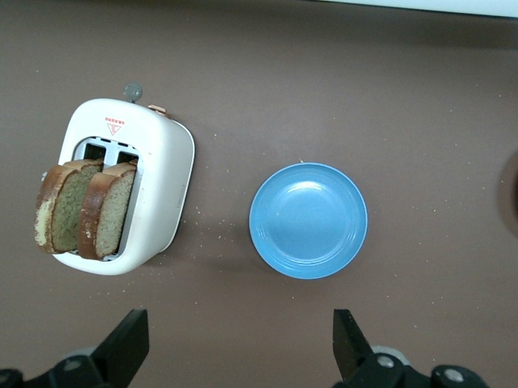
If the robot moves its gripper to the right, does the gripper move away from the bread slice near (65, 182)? yes
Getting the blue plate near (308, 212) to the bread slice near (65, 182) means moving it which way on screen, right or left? left
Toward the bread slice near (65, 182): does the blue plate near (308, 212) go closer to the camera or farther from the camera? closer
